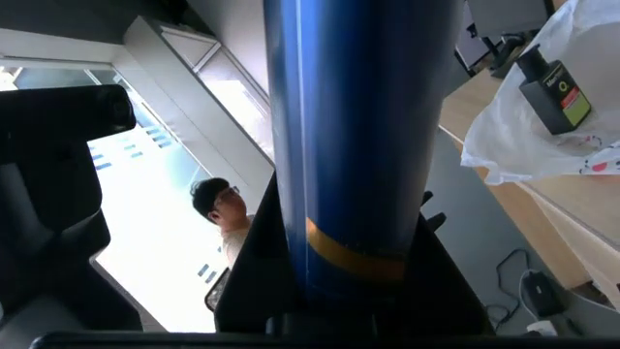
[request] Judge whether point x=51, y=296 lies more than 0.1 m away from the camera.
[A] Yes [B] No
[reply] A
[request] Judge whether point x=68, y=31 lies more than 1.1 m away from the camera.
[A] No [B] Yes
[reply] B
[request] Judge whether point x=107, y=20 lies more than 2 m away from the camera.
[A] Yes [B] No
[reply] A
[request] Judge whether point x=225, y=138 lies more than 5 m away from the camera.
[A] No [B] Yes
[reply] A
